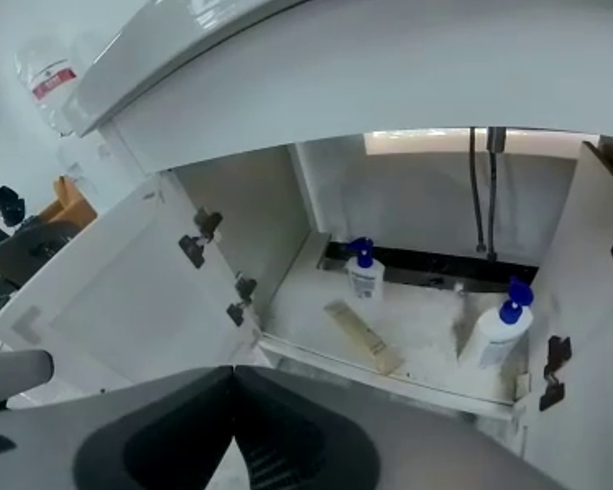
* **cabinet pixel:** (x=431, y=336)
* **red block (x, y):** Red block not visible
